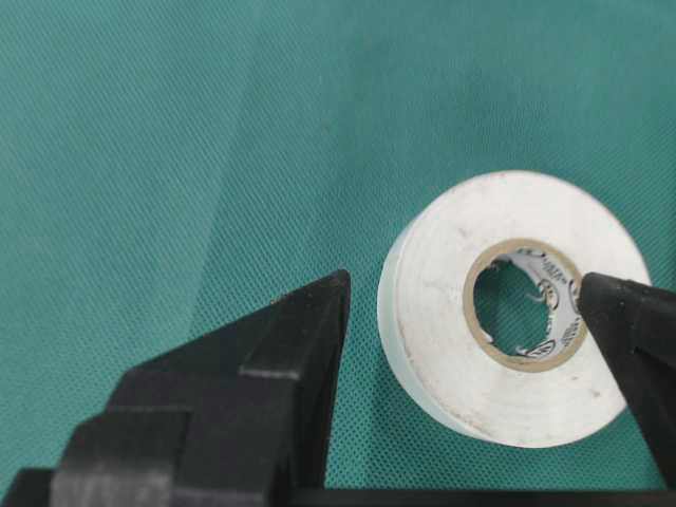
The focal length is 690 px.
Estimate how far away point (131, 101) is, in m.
0.201
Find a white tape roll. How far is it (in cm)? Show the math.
Location: (547, 396)
Endpoints: (483, 439), (535, 173)
Size in the image = √((535 − 483)² + (439 − 173)²) = 271 px
Physical size ≈ 7.5 cm
Distance = focal length × physical size / size in the image = 690 × 7.5 / 271 = 19.1 cm
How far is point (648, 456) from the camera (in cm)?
20.5
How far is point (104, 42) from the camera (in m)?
0.203
